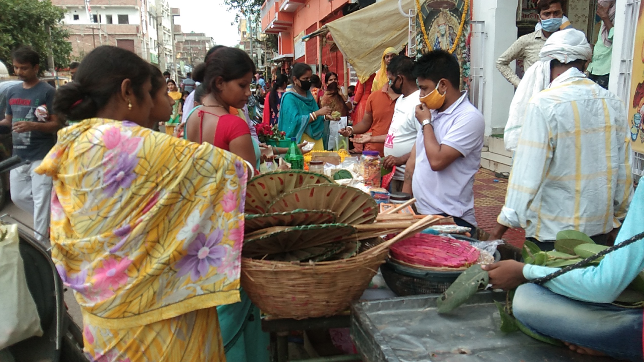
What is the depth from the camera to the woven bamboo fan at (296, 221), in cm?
158.5
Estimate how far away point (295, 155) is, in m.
3.46
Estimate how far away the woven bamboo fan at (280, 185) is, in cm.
187.4
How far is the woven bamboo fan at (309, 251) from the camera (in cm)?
160.7
